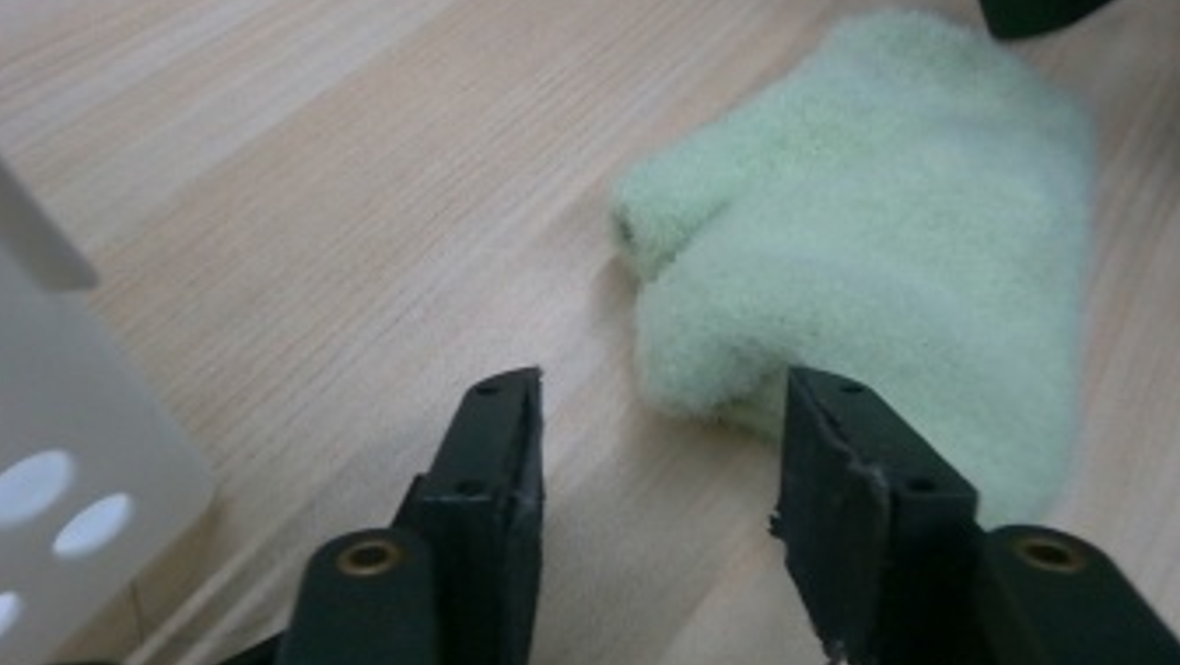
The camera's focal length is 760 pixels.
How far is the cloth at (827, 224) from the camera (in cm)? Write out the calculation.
True span ≈ 7.1 cm
Edges: (644, 160), (1080, 313)
Span in pixels = sqrt((1080 - 644)^2 + (313 - 160)^2) = 462 px
Depth = focal length * true span / span in pixels = 760 * 7.1 / 462 = 11.7 cm
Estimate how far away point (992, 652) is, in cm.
6.2
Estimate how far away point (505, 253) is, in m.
0.140
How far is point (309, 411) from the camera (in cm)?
12.2
